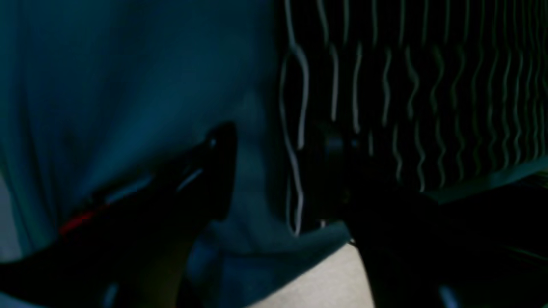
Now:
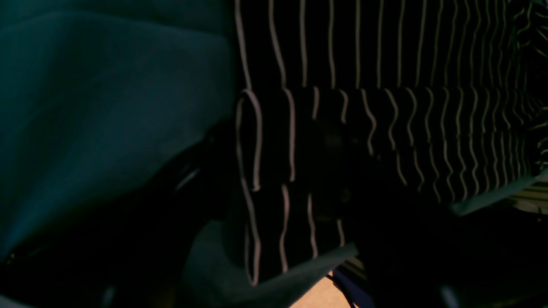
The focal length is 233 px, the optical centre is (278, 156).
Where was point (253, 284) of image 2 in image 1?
[295, 235]
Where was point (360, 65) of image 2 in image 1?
[403, 23]
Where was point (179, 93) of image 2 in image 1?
[227, 53]
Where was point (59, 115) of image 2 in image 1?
[125, 75]
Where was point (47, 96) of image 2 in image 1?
[114, 56]
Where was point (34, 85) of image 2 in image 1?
[103, 46]
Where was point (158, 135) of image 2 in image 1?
[209, 94]
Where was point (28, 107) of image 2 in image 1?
[100, 67]
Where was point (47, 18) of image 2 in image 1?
out of view
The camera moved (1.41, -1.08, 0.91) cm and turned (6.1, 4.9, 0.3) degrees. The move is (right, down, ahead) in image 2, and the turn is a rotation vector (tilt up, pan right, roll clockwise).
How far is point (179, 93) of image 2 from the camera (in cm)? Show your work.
Same point in image 1: (227, 53)
Lens distortion: small
With the camera's turn undone = (227, 53) rotated by (-6.1, -4.9, -0.3) degrees = (208, 80)
Shift in x = 208 - 179 = 29 px
Pixels from centre = 208 - 278 = -70 px
Depth = (focal length * move right - pixels from centre * move ahead) / shift = (233 * 1.41 - (-70) * 0.91) / 29 = (328.53 - (-63.7)) / 29 = 392.23 / 29 = 13.5 cm
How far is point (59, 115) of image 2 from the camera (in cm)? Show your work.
Same point in image 1: (125, 75)
Lens distortion: small
With the camera's turn undone = (125, 75) rotated by (-6.1, -4.9, -0.3) degrees = (100, 99)
Shift in x = 100 - 59 = 41 px
Pixels from centre = 100 - 278 = -178 px
Depth = (focal length * move right - pixels from centre * move ahead) / shift = (233 * 1.41 - (-178) * 0.91) / 41 = (328.53 - (-161.98)) / 41 = 490.51 / 41 = 12.0 cm
